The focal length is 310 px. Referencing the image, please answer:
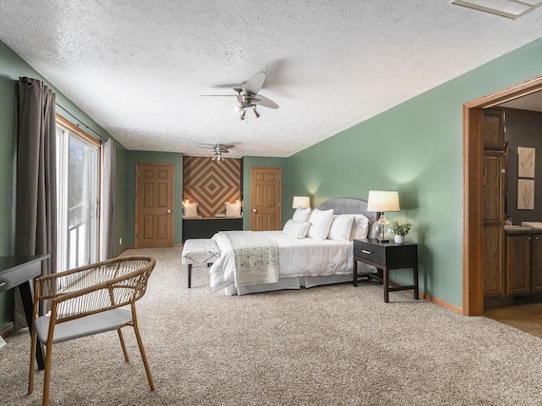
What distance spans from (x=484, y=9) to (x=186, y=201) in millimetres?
7542

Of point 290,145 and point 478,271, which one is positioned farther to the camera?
point 290,145

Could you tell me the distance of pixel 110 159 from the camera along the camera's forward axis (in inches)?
221

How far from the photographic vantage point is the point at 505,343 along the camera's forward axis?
2.46 metres

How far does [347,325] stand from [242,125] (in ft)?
11.8

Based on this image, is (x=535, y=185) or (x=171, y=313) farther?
(x=535, y=185)

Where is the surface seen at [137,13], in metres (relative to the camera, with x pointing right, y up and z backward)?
(-0.90, 1.29, -2.11)

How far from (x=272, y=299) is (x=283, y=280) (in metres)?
0.45

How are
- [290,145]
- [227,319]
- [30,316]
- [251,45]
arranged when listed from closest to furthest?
[30,316]
[251,45]
[227,319]
[290,145]

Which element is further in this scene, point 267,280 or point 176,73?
point 267,280

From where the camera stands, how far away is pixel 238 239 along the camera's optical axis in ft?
15.3

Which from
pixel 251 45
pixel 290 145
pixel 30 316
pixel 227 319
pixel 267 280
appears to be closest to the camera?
pixel 30 316

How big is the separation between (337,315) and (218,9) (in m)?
2.85

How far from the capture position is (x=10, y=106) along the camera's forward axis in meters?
2.70

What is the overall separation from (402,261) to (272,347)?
1.90 m

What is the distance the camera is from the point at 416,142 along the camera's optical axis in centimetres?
373

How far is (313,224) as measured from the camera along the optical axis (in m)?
4.87

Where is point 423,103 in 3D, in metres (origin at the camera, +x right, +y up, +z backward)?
(1.82, 1.19, -3.62)

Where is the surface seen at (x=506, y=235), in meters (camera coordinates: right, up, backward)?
(2.71, -0.37, -3.46)

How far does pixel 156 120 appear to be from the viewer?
487 cm

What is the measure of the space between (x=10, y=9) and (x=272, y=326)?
309 centimetres

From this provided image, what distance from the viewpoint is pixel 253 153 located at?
8.12 m

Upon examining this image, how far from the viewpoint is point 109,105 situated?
13.5 feet
